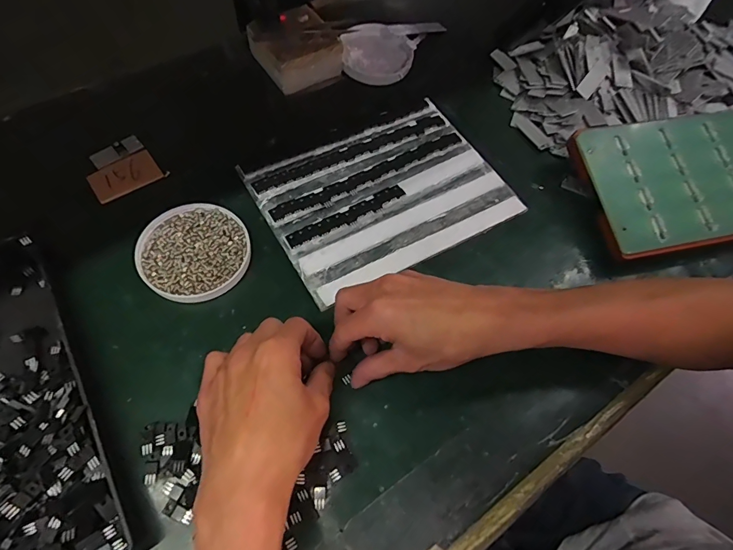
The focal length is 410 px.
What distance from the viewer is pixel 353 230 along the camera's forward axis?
1.320ft

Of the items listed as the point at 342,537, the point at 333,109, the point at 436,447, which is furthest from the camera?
the point at 333,109

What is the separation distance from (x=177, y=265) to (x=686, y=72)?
2.023 ft

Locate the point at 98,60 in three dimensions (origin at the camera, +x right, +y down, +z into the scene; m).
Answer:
(-0.992, -0.795, 1.503)

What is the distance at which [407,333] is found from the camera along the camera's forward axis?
11.14 inches

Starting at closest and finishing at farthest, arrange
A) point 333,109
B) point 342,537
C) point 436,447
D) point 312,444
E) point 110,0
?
point 312,444 < point 342,537 < point 436,447 < point 333,109 < point 110,0

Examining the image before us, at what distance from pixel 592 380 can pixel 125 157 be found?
0.512m

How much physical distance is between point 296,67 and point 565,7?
11.16 inches

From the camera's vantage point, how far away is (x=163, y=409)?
1.048ft

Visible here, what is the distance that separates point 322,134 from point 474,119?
0.190 m

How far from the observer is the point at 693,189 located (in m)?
0.416

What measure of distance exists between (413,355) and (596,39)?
471 millimetres

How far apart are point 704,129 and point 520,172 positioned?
0.196 meters

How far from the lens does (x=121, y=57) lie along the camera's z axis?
4.908ft

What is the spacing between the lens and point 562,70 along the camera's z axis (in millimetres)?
507

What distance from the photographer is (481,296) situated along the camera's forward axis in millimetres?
298

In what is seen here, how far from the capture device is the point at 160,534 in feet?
0.939

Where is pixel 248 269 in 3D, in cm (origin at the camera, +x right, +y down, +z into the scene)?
(-11.1, -0.6, 38.1)

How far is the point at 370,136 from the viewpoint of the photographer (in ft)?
1.517

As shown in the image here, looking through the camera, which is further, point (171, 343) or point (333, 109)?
point (333, 109)

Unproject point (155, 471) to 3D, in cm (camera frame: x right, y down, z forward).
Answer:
(-15.5, 14.5, 29.9)

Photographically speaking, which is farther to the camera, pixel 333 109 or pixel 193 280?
pixel 333 109

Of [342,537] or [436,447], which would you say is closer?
[342,537]
